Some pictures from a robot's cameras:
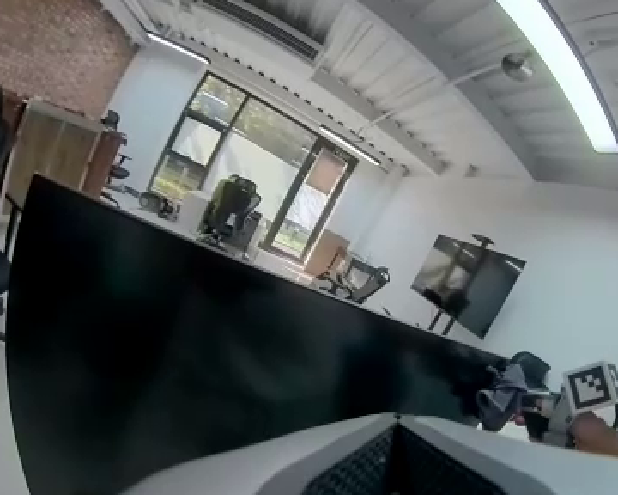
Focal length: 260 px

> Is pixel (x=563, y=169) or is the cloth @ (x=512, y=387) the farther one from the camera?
Pixel (x=563, y=169).
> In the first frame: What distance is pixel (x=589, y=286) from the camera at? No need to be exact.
4 feet.
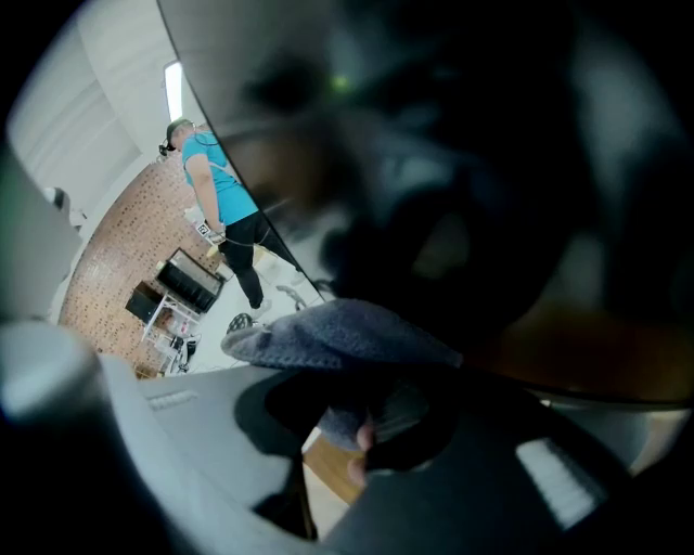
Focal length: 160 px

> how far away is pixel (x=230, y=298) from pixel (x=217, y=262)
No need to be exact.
3 feet.
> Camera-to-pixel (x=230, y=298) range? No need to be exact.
7 feet.
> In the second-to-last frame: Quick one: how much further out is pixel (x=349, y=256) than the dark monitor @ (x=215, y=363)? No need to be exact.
15 feet.
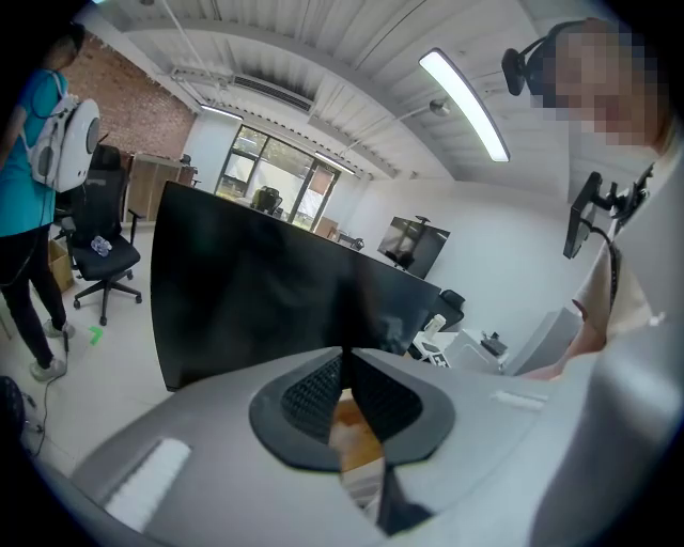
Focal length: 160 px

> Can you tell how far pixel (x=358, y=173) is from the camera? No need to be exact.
15 feet.
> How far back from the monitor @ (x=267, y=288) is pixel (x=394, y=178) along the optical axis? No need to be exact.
11 feet.
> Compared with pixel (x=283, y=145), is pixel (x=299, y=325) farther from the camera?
No.
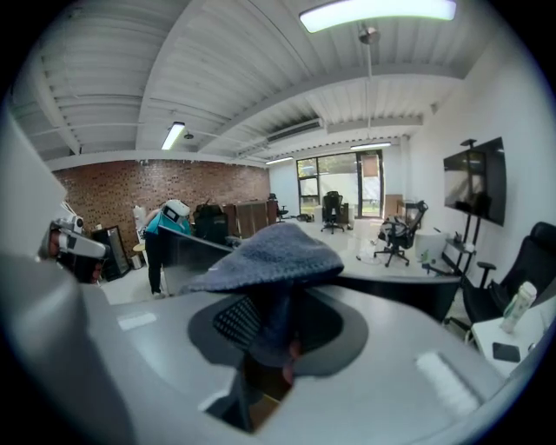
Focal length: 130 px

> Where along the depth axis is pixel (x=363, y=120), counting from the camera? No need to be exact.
8 feet.
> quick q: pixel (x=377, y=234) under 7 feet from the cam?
No.
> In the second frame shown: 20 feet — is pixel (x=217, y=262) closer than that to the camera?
Yes.
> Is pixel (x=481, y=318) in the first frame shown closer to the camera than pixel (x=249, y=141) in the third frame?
Yes.
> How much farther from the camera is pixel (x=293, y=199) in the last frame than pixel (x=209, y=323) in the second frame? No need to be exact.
13 feet.
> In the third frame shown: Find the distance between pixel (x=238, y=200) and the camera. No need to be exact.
12 feet.
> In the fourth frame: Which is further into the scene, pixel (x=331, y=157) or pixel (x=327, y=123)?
Pixel (x=331, y=157).
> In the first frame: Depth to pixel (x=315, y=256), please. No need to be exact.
17 feet.
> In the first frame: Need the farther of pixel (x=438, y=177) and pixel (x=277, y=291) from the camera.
Pixel (x=438, y=177).
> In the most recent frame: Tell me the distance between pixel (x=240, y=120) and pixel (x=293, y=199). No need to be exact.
13 feet.
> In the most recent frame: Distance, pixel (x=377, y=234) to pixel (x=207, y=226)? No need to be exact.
12 feet.
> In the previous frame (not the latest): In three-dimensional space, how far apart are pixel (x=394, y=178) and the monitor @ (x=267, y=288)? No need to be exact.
14 feet.
